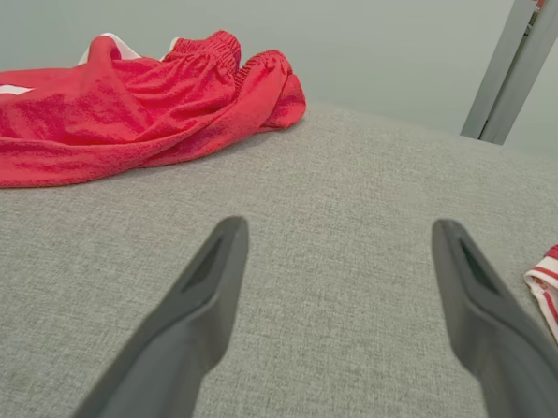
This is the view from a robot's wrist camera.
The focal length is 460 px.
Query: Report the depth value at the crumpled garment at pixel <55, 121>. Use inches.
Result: The depth is 11.7 inches.
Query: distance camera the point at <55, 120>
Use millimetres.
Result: About 298 millimetres.
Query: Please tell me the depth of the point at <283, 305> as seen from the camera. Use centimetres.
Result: Its depth is about 22.3 centimetres.
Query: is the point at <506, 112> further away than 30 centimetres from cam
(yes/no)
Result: yes
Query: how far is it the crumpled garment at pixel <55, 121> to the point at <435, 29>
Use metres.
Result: I get 0.554 metres.
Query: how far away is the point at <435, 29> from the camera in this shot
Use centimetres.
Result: 65.0 centimetres from the camera.
